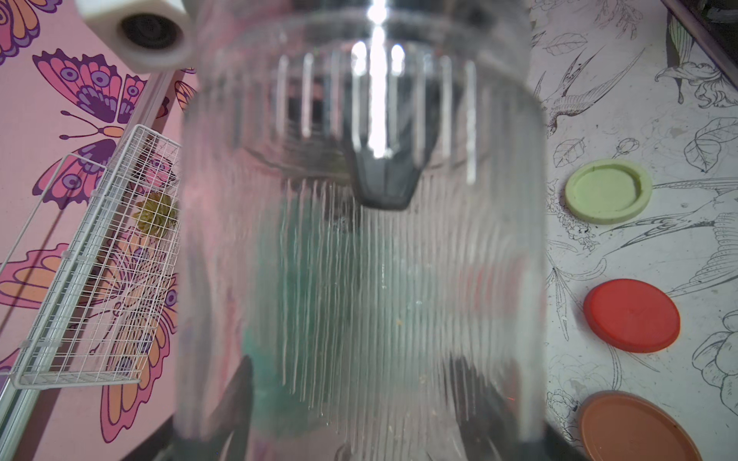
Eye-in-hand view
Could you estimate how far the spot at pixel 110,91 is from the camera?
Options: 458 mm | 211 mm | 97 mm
458 mm
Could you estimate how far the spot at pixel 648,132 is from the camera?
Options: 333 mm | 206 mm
333 mm
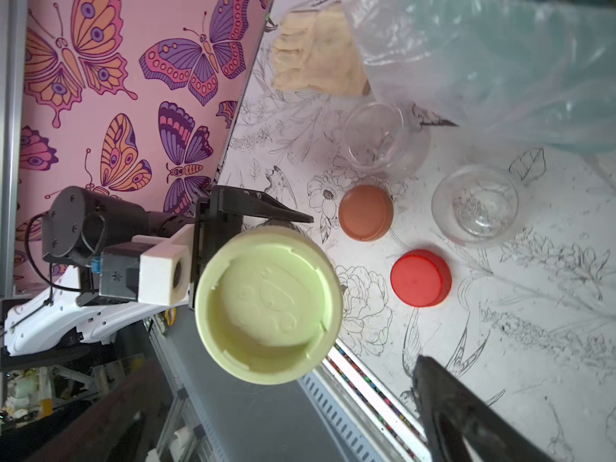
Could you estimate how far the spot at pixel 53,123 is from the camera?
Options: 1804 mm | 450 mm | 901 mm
450 mm
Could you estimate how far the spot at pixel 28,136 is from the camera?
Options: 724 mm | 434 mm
434 mm
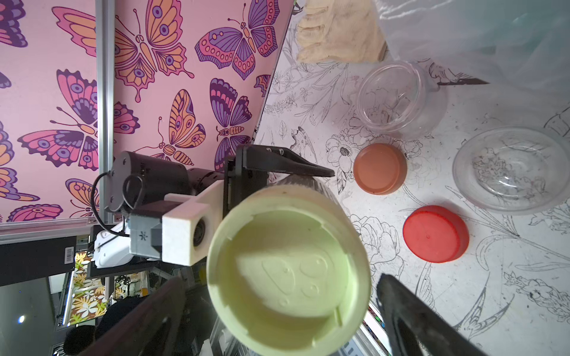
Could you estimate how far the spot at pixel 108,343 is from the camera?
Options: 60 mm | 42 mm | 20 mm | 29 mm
60 mm
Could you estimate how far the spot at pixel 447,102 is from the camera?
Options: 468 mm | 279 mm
279 mm
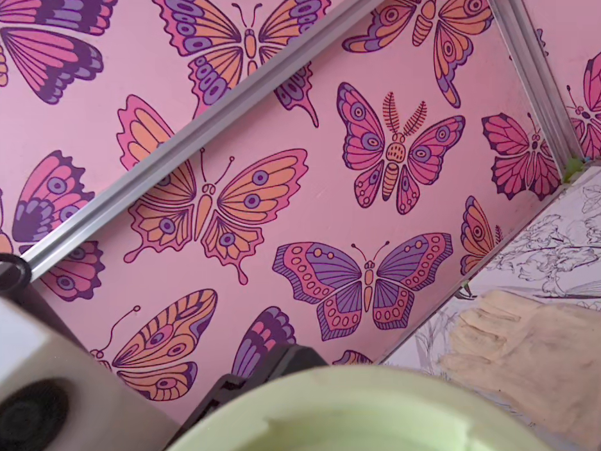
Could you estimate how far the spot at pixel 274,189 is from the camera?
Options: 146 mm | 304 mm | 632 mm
632 mm
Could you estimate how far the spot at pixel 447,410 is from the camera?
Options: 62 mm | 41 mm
62 mm
